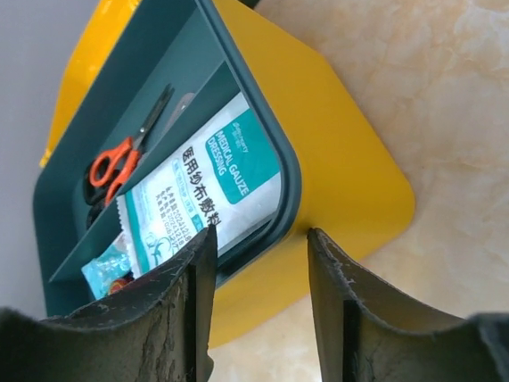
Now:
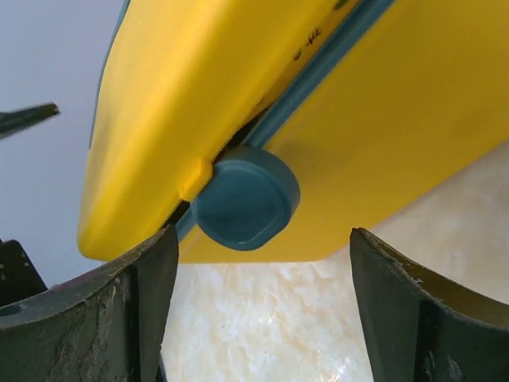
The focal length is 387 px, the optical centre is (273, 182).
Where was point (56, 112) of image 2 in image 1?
moved
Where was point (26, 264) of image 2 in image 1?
out of view
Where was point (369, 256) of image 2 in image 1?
on the gripper
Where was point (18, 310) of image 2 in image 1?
on the gripper
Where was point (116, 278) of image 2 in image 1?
on the gripper
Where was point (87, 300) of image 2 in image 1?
on the gripper
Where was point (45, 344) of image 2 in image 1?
on the gripper
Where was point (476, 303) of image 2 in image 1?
on the gripper
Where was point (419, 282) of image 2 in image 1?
on the gripper
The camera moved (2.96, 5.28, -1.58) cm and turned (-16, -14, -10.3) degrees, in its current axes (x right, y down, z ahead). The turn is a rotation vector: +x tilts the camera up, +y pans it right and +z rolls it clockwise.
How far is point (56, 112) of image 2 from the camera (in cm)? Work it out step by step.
Same point in image 1: it moved, so can't triangulate
Estimated depth: about 18.9 cm
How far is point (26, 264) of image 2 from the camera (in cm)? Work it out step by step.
Same point in image 1: out of view, so can't triangulate
Estimated depth: about 23.1 cm
